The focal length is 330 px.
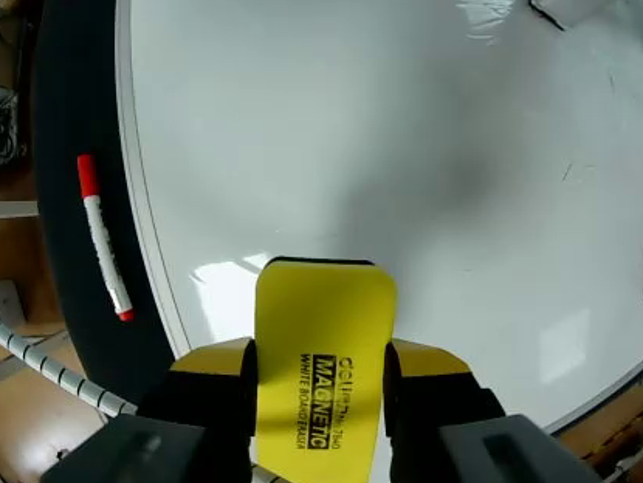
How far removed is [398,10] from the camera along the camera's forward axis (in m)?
0.198

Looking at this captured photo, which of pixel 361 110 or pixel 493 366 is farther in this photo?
pixel 493 366

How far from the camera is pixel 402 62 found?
0.204 m

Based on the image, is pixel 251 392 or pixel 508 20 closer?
pixel 251 392

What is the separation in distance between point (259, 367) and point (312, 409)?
24 millimetres

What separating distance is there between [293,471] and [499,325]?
0.197 metres

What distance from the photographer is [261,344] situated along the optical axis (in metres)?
0.103

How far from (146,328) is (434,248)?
23.8 cm

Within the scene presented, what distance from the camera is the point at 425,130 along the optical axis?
210 mm

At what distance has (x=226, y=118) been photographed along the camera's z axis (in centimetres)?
21.3

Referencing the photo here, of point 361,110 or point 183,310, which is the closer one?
point 361,110

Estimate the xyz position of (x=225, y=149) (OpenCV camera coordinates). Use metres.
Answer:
(-0.068, -0.064, 0.216)

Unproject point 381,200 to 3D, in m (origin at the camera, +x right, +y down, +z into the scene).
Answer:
(0.041, -0.027, 0.218)

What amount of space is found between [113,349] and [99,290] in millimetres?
57

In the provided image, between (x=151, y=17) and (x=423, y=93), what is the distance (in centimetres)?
23.7

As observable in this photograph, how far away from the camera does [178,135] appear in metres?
0.216

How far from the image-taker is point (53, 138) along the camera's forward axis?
0.728 ft

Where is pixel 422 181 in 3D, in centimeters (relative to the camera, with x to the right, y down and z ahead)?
(7.0, -4.0, 21.5)

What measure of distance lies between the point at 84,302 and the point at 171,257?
118 mm

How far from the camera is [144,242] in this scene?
228mm

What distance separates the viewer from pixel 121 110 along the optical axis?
21.5 cm
